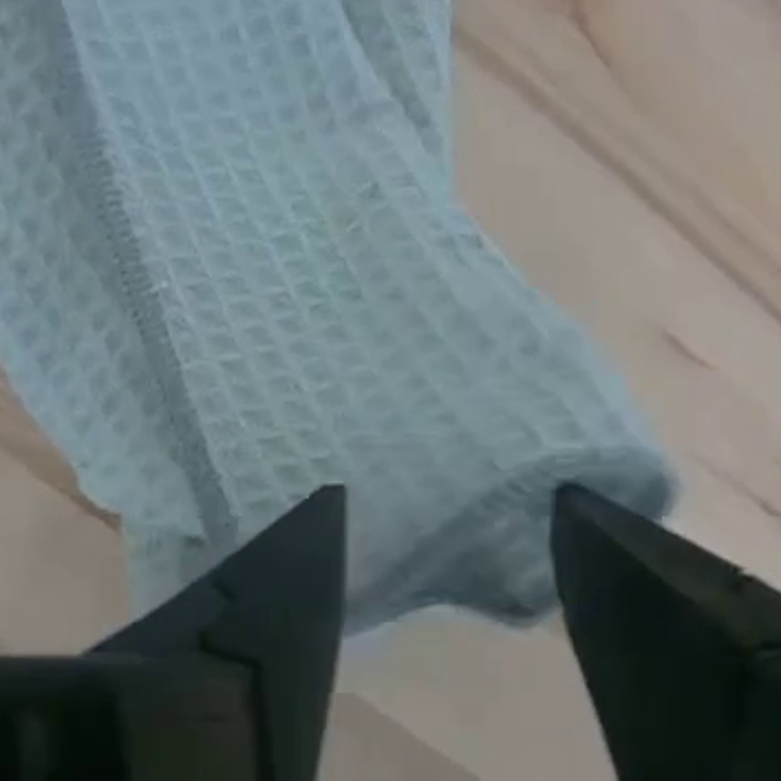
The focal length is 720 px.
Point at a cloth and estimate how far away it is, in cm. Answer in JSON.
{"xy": [270, 332], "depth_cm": 15.7}
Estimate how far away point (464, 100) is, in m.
0.191
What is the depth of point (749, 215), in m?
0.202
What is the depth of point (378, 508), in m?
0.131
